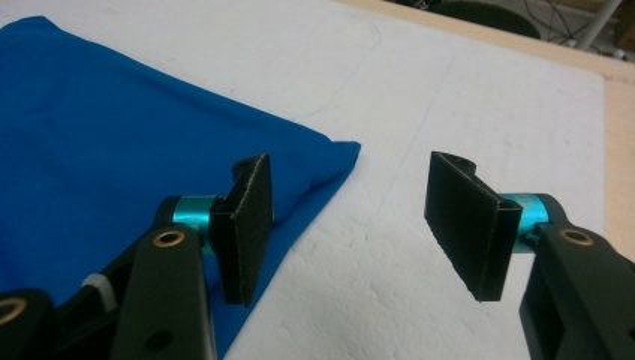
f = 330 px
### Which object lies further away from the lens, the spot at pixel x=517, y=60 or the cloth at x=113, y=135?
the spot at pixel x=517, y=60

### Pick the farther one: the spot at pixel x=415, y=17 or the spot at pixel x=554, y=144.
the spot at pixel x=415, y=17

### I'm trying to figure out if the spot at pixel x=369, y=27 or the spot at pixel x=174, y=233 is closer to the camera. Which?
the spot at pixel x=174, y=233

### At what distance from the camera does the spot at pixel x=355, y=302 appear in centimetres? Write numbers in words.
sixteen centimetres

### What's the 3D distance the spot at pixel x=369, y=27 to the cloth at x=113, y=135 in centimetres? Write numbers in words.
twenty-six centimetres

